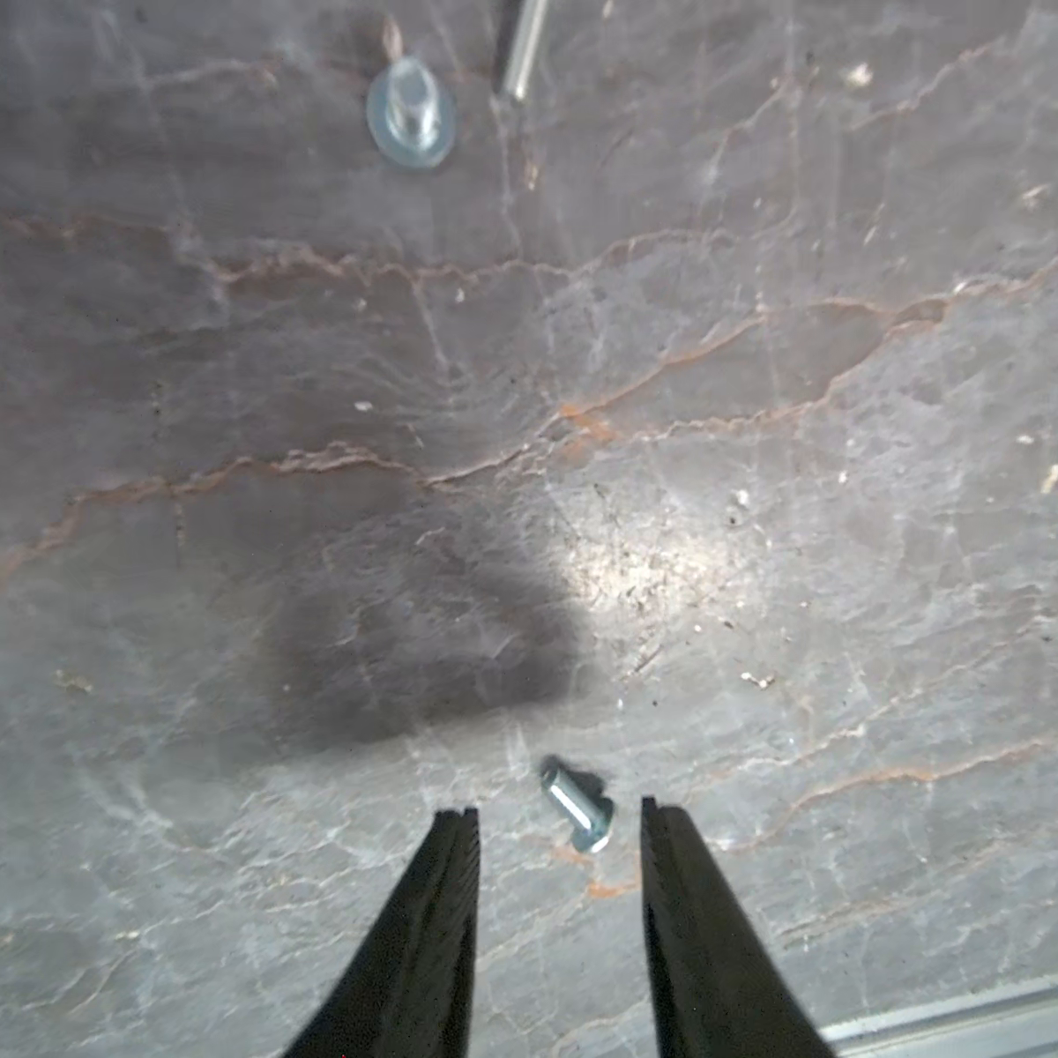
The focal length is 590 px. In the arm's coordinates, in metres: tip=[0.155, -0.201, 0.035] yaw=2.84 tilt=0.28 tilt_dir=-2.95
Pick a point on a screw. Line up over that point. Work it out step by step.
Screw: pixel (586, 809)
Where the gripper would land: (521, 746)
Offset right in the picture ~ 0.014 m
Offset up in the picture ~ -0.017 m
Picture right, in the arm's axes = (cos(yaw), sin(yaw)) = (cos(2.84), sin(2.84)) = (-0.955, 0.297)
Picture up, in the arm's axes = (-sin(yaw), cos(yaw)) = (-0.297, -0.955)
Move = offset right * picture right + offset up * picture up = 0.014 * (-0.955, 0.297) + (-0.017) * (-0.297, -0.955) = (-0.008, 0.020) m
Target = tip + move = (0.155, -0.201) + (-0.008, 0.020) = (0.147, -0.181) m
Length of the move = sqrt((-0.008)**2 + 0.020**2) = 0.022 m
Lined up already (within 0.02 m)? 0.022 >= 0.02, so no
